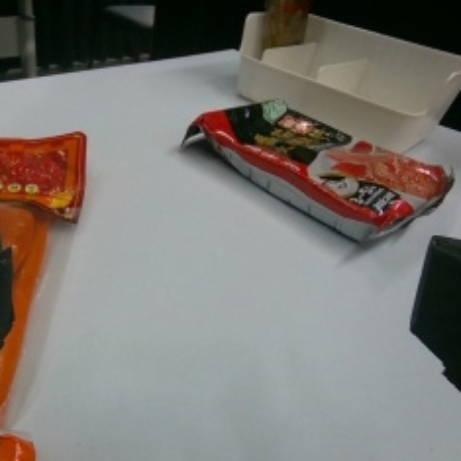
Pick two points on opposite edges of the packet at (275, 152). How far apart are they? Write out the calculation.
Actual size: about 19.0 cm
Edge pixels: (195, 120), (424, 213)
Size in pixels = sqrt((424 - 195)^2 + (213 - 120)^2) = 247 px
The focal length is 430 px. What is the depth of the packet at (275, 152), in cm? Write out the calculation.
Depth = focal length * actual size / size in pixels = 430 * 19.0 / 247 = 33.1 cm
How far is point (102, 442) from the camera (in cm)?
16.6
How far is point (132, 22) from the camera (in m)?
1.72
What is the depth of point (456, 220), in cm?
35.5
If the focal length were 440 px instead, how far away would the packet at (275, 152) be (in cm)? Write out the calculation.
Depth = focal length * actual size / size in pixels = 440 * 19.0 / 247 = 33.8 cm
